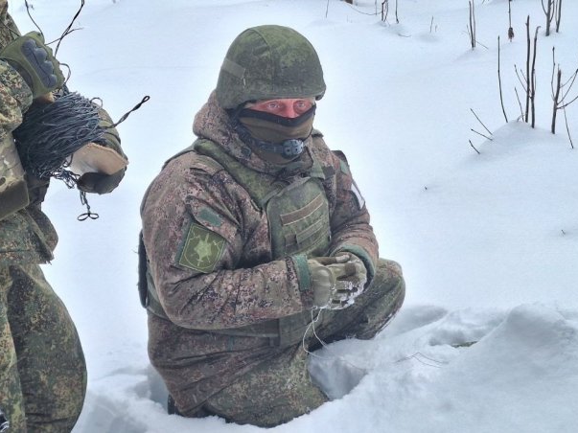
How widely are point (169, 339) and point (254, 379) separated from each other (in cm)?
32

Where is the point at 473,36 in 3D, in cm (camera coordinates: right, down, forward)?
(144, -140, 615)

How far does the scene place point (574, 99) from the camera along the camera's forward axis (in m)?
4.49

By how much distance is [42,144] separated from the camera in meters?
2.03

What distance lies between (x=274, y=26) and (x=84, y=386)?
51.9 inches

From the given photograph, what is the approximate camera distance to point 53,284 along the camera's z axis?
11.8 feet

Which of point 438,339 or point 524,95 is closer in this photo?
point 438,339

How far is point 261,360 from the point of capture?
2688 mm

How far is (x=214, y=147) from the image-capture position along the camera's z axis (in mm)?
2535

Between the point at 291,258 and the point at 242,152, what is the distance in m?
0.37

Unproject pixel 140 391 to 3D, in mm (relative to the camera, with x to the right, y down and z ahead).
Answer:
(-540, 636, 2840)

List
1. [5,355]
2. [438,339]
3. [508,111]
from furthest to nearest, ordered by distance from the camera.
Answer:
1. [508,111]
2. [438,339]
3. [5,355]

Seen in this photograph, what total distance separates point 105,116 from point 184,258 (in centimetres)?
48

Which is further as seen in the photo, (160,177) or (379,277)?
(379,277)

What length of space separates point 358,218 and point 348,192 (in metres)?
0.11

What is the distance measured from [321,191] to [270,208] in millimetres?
275

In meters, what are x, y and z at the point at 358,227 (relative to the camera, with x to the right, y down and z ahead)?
(0.26, 0.04, 2.90)

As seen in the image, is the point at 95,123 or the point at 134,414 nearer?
the point at 95,123

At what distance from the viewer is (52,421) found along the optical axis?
7.70ft

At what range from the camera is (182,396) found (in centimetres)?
266

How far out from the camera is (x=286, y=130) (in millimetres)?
2516

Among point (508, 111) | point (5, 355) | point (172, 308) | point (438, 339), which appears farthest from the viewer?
point (508, 111)

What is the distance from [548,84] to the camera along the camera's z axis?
5354mm
